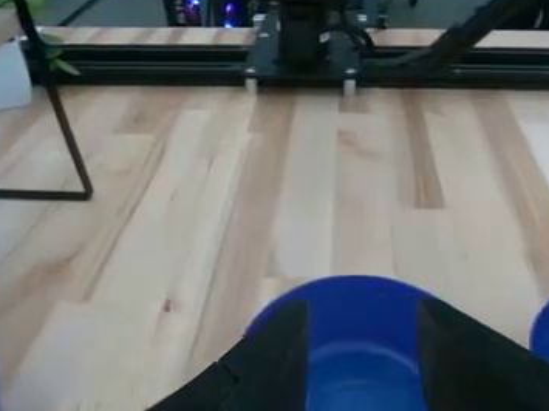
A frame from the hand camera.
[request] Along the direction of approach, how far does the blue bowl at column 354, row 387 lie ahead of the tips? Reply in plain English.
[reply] In the gripper's forward direction, the gap from the tips to the blue bowl at column 354, row 387 measures 0.135 meters.
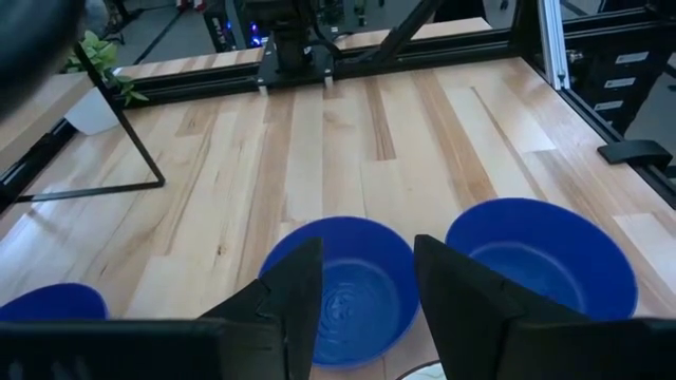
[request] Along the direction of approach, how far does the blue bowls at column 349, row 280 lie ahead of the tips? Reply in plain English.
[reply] In the gripper's forward direction, the gap from the tips to the blue bowls at column 349, row 280 measures 0.157 meters.
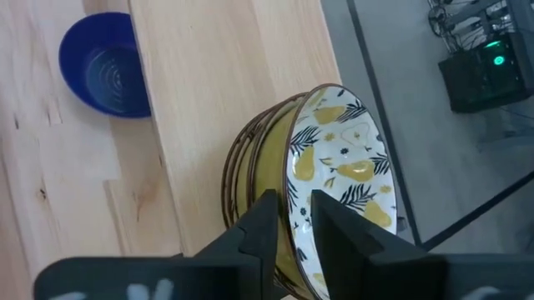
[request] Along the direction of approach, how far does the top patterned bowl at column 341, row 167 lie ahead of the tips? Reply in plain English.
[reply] In the gripper's forward direction, the gap from the tips to the top patterned bowl at column 341, row 167 measures 0.073 meters.
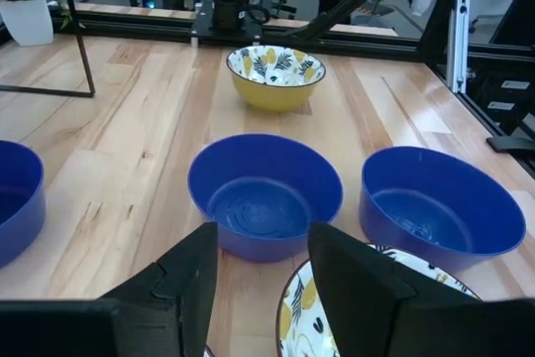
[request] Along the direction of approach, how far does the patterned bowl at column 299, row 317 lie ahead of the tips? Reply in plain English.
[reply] In the gripper's forward direction, the gap from the tips to the patterned bowl at column 299, row 317 measures 0.049 meters.
